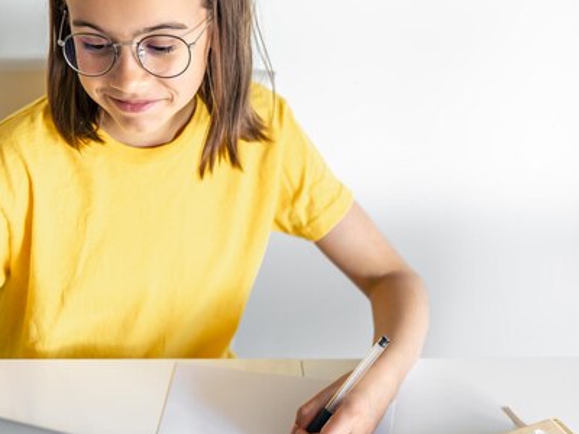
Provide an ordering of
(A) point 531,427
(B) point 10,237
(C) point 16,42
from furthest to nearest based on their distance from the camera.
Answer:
(C) point 16,42 > (B) point 10,237 > (A) point 531,427

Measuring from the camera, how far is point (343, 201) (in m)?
1.22

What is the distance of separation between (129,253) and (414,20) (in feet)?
1.64

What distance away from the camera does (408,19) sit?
1367 mm

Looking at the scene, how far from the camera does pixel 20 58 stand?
3.84 ft

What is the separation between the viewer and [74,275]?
1145 millimetres

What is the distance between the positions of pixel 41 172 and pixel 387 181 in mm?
558

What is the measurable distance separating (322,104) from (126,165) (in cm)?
37

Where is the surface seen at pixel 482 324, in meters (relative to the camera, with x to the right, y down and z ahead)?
(0.31, 0.17, 1.64)

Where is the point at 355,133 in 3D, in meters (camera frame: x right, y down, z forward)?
(0.09, -0.12, 1.44)

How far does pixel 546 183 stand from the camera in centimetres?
151

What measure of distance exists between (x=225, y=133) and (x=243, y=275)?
0.18m

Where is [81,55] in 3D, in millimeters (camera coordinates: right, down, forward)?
(-198, -154, 999)

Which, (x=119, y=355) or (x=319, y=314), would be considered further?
(x=319, y=314)

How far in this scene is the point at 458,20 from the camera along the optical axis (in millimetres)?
1377

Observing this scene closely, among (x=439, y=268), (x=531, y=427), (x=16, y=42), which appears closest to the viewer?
(x=531, y=427)

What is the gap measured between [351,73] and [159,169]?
1.21ft

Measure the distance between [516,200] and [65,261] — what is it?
70 centimetres

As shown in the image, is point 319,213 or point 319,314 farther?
point 319,314

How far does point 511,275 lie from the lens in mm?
1593

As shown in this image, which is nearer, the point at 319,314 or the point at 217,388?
the point at 217,388

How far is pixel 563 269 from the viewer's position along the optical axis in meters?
1.60

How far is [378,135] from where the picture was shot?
4.73 feet
